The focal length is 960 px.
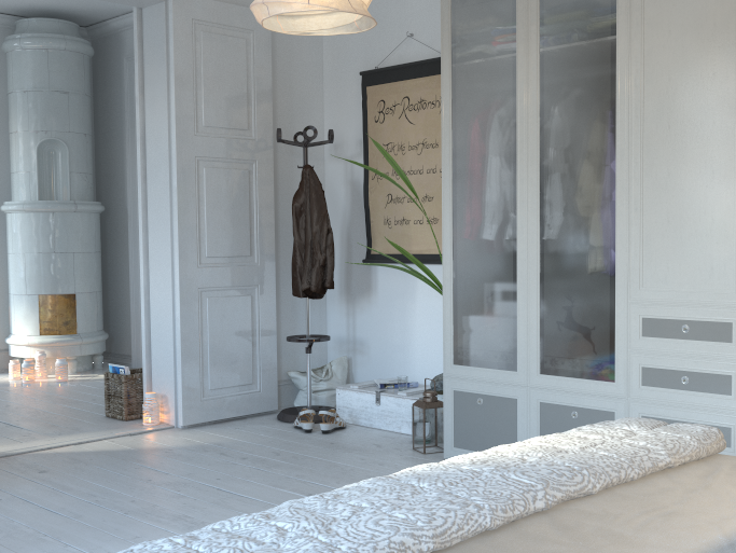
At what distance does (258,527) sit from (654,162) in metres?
2.61

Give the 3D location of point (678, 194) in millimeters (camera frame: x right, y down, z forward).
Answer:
(1151, -304, 3523)

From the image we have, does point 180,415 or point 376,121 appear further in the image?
point 376,121

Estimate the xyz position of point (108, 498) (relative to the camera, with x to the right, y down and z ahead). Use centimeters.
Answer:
(-104, 89, 385)

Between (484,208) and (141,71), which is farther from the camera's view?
(484,208)

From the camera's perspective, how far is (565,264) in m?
6.70

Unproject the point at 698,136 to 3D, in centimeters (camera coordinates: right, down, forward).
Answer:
(120, -51, 346)

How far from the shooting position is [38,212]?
734 cm

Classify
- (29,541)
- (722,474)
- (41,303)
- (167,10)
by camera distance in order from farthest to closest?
(41,303) → (167,10) → (29,541) → (722,474)

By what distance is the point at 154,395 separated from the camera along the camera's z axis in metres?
5.31

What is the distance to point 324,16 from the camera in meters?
2.68

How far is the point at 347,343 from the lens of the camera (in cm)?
593

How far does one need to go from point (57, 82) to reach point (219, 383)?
10.7 feet

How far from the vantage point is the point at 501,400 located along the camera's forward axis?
13.6 ft

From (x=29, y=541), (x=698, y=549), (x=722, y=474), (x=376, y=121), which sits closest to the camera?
(x=698, y=549)

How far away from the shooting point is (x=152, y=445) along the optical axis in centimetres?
484

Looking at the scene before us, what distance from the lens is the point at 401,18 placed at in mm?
5502

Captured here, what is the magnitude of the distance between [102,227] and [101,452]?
3.83m

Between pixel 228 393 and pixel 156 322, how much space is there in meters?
0.57

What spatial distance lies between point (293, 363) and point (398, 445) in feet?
4.32

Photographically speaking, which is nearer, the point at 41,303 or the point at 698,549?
the point at 698,549

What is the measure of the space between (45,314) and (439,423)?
3988 mm

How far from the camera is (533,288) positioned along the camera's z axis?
4.00 m
